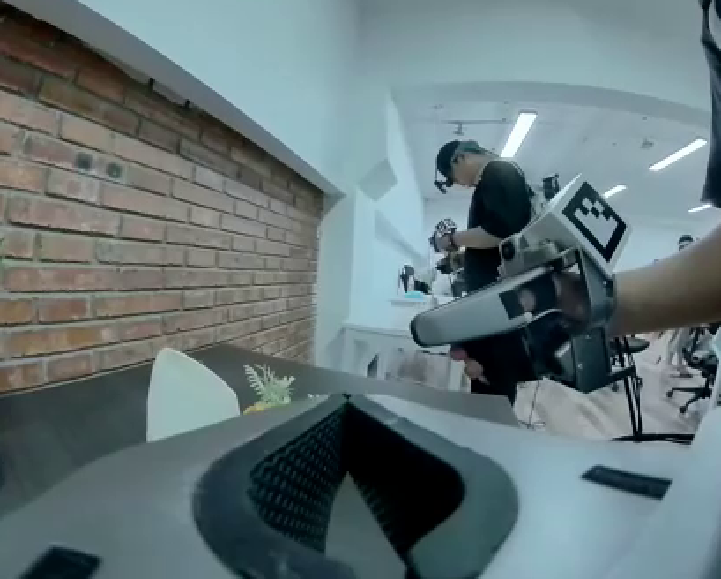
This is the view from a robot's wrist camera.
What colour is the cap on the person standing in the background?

Black

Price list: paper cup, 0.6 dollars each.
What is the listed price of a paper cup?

0.6 dollars

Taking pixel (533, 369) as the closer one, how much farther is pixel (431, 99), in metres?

1.23 m

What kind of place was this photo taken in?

It is an indoor room that looks like an office or workspace.

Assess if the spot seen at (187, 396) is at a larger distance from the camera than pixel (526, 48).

No

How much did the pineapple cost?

Can't tell from the photo

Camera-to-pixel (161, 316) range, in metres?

0.58 m

